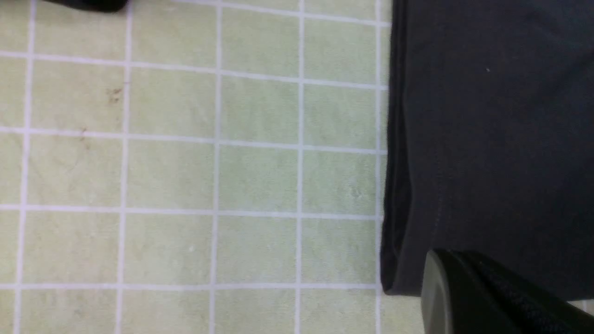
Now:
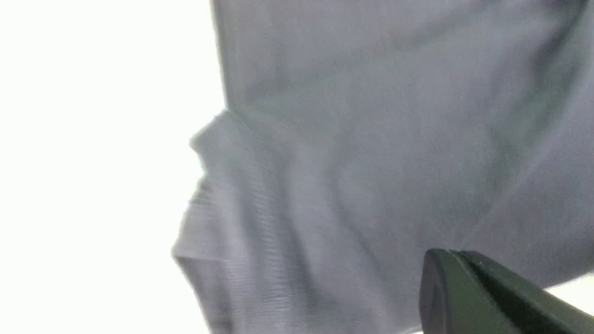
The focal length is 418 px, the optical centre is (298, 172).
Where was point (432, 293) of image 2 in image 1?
on the gripper
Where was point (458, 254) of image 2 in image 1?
on the gripper
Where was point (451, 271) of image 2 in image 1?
on the gripper
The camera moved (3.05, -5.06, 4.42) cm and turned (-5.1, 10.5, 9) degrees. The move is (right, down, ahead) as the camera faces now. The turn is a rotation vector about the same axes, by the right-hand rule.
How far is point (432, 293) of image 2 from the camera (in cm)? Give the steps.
Same point in image 1: it moves with the camera, so can't triangulate
Depth: about 10.3 cm
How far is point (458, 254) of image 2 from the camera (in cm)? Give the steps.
Same point in image 1: it moves with the camera, so can't triangulate
Depth: about 11.0 cm
